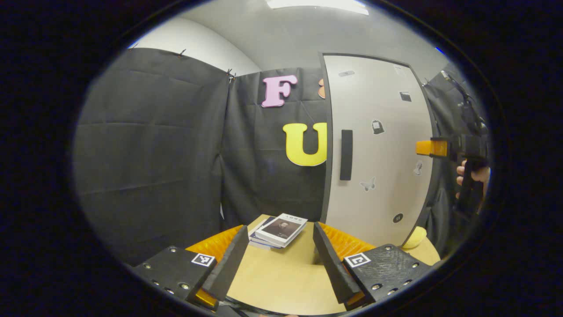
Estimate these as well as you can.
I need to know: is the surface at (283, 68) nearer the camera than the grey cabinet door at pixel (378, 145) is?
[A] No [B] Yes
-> [A]
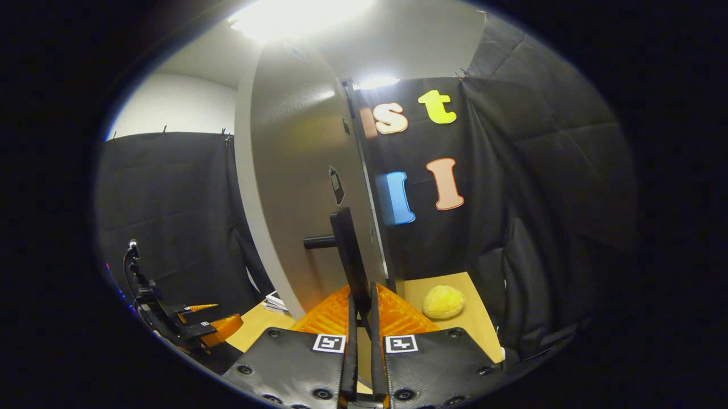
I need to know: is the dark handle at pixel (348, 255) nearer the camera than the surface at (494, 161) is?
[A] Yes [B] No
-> [A]
